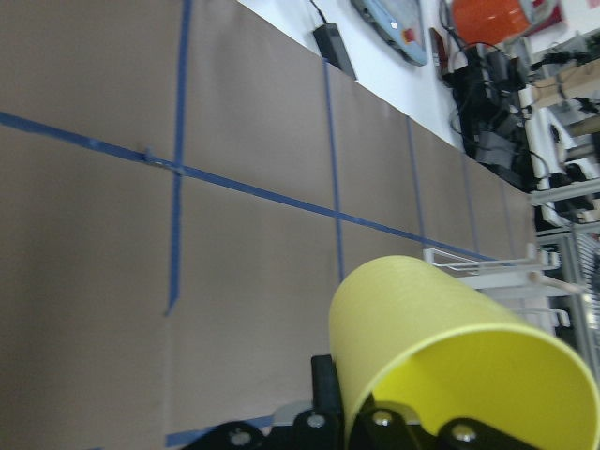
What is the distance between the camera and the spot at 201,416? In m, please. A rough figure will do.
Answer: 0.39
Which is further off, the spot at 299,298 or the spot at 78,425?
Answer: spot at 299,298
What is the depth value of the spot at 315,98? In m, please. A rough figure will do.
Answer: 0.61
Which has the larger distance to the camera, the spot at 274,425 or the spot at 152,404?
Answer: spot at 152,404
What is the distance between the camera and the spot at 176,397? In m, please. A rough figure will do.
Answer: 0.37
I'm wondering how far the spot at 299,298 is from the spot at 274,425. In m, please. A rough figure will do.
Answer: 0.39
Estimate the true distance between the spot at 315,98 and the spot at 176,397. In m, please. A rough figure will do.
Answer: 0.42
